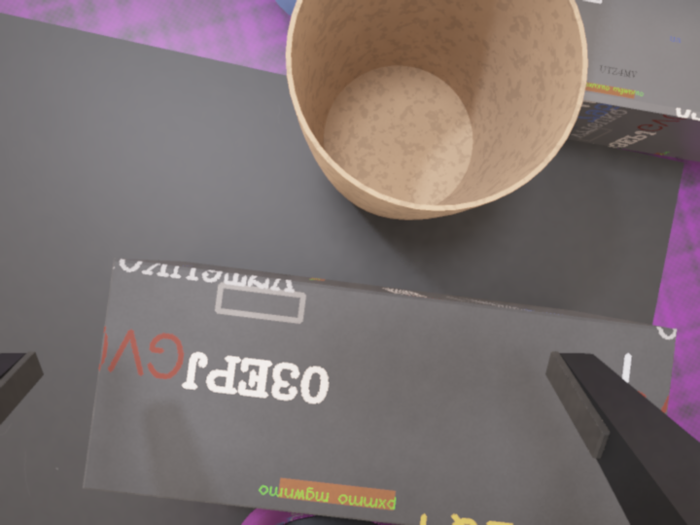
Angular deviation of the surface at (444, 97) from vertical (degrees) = 90
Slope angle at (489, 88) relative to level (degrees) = 83
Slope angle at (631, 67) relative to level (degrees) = 0
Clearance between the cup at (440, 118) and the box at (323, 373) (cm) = 2.1
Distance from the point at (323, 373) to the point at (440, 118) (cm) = 10.8
